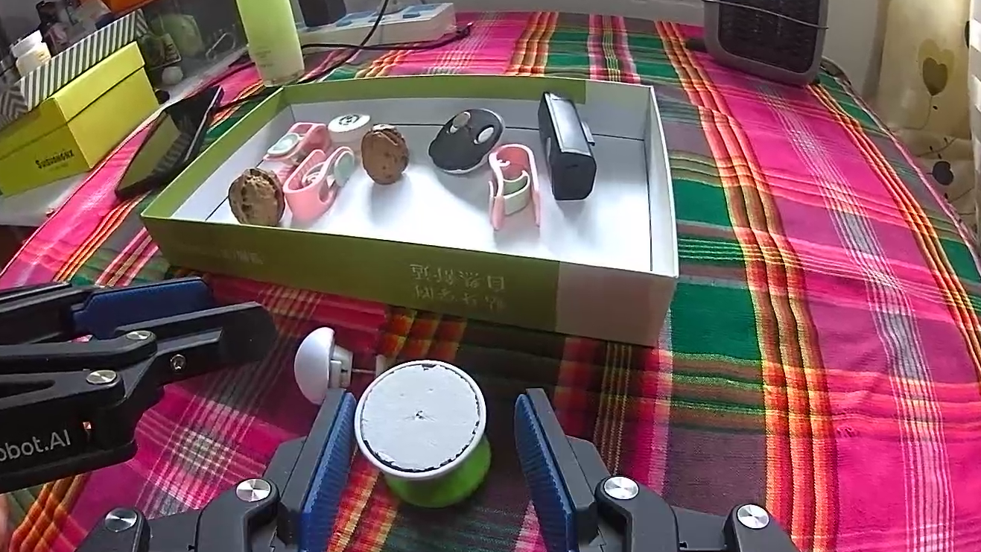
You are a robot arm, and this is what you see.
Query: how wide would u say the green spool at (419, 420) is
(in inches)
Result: The green spool at (419, 420) is approximately 1.3 in in width.
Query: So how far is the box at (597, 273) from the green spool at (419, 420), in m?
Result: As the crow flies, the box at (597, 273) to the green spool at (419, 420) is 0.068 m.
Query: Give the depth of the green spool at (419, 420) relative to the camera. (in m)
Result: Looking through the camera, the green spool at (419, 420) is about 0.112 m away.
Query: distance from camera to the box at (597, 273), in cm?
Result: The box at (597, 273) has a depth from the camera of 13.2 cm.
